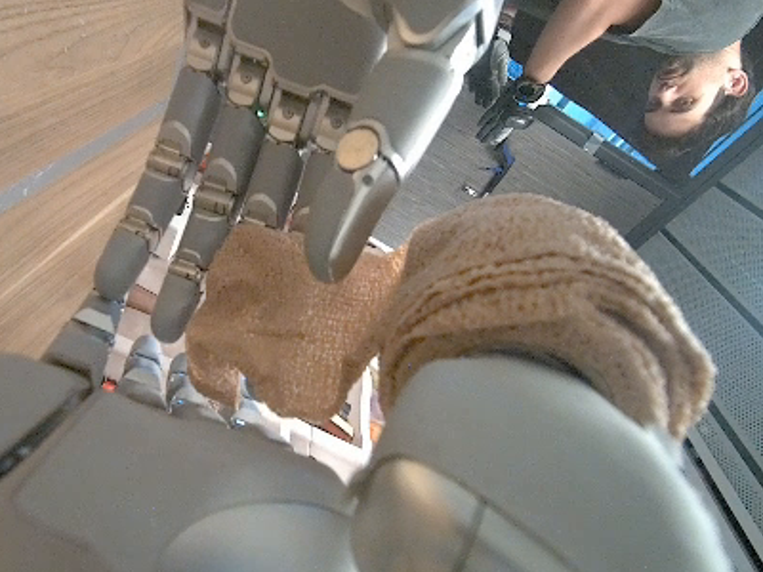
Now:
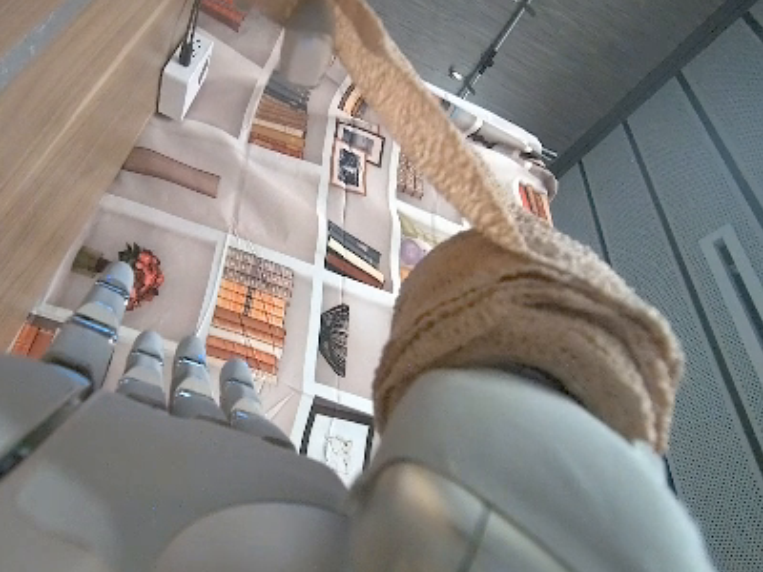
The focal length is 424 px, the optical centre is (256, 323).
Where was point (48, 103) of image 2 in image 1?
[33, 237]
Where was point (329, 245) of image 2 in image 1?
hidden
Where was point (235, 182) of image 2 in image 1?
hidden
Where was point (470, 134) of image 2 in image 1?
hidden
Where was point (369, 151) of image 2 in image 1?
hidden
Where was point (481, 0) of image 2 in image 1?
[445, 192]
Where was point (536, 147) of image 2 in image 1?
hidden
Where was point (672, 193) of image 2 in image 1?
hidden
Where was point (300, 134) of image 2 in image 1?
hidden
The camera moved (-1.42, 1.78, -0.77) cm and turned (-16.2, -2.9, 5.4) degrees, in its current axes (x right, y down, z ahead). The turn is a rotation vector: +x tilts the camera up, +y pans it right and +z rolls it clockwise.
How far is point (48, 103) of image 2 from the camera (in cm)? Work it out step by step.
In image 1: (33, 237)
Lens distortion: small, but non-square pixels can throw off triangulation
Estimated depth ≈ 38.0 cm
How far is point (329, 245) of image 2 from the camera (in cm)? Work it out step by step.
In image 1: hidden, so can't triangulate
Estimated depth ≈ 69.7 cm
